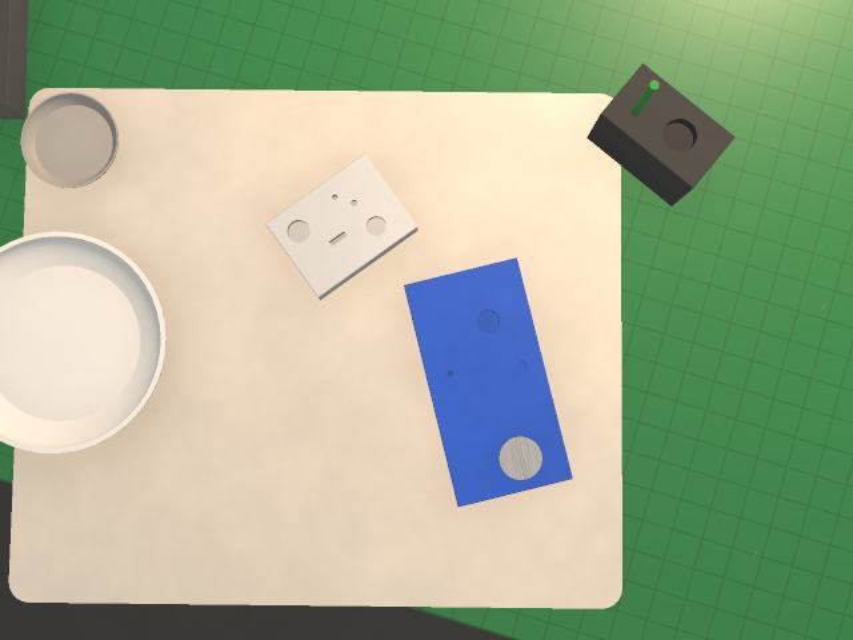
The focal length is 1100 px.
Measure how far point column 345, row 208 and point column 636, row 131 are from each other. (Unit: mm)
around 211 mm
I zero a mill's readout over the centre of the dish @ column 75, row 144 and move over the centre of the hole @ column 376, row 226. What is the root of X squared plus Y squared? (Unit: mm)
around 233 mm
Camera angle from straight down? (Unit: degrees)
around 5°
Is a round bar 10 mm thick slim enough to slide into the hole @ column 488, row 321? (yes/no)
yes
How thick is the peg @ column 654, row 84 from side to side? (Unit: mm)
around 6 mm
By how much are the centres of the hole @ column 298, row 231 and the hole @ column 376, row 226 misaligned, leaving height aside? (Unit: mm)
around 56 mm
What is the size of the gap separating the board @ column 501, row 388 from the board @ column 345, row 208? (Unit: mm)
around 28 mm
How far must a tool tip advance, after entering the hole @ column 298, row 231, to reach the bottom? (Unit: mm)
around 6 mm
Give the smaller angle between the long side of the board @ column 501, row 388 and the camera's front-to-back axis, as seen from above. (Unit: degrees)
around 13°
